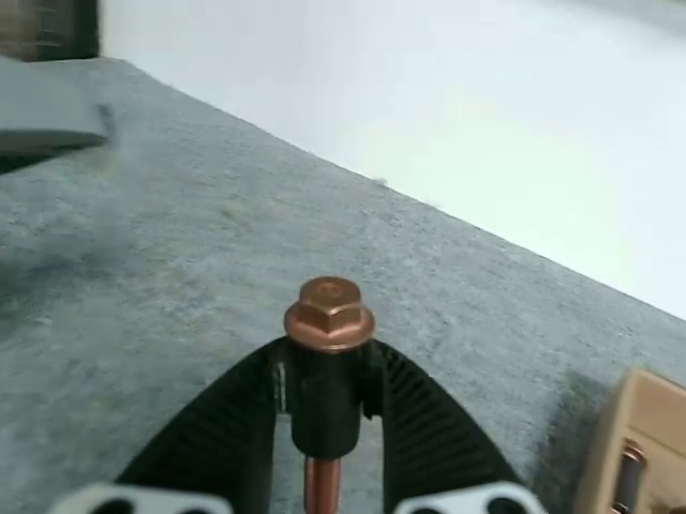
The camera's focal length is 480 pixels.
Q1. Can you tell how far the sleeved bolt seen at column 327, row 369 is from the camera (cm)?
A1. about 11.5 cm

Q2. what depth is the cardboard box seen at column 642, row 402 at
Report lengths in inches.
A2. about 11.0 in

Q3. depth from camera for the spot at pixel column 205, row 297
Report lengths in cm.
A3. about 30.7 cm

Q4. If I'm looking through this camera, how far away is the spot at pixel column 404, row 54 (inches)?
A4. about 17.7 in

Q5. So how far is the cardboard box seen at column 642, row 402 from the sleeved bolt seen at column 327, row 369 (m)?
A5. about 0.245 m

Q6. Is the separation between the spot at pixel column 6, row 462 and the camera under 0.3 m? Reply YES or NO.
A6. YES

